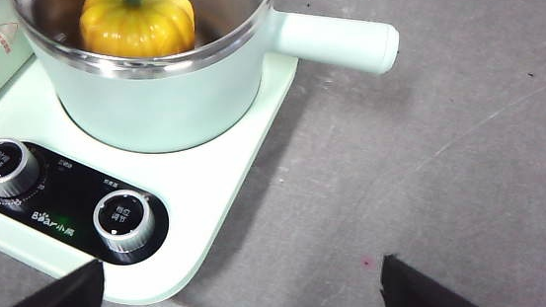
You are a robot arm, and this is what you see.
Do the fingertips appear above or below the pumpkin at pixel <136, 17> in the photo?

below

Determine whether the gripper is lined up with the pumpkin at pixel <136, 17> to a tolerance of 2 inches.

no

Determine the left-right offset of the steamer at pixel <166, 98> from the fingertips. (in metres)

left: 0.044 metres

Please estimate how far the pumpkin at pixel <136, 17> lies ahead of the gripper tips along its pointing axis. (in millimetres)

213 millimetres

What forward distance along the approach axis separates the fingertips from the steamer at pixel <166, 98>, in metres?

0.149 metres

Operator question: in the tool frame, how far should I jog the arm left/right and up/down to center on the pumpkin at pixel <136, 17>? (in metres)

left: 0.071 metres, up: 0.056 metres

